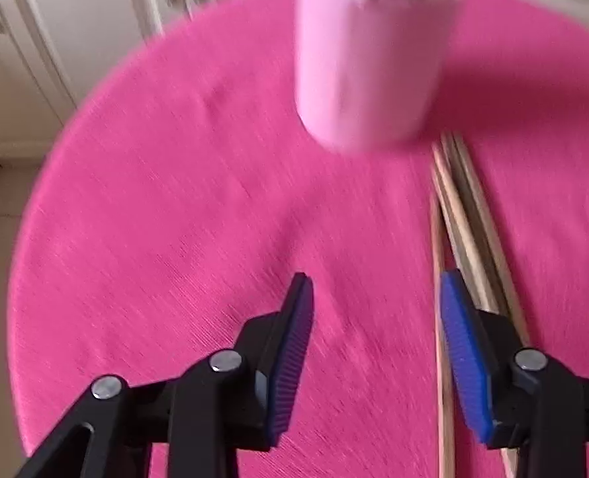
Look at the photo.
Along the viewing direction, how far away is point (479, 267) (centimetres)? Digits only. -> 19.1
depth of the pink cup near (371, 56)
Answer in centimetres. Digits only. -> 16.3
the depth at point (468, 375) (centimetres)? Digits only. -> 8.3
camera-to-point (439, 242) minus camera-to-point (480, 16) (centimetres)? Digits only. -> -8.6
